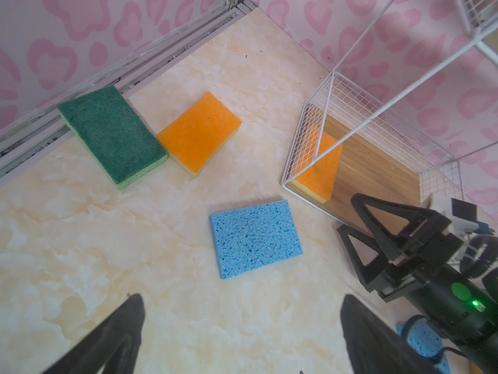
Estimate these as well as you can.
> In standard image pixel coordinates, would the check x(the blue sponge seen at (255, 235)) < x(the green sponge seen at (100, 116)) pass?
no
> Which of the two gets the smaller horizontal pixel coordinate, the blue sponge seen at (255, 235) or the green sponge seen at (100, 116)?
the green sponge
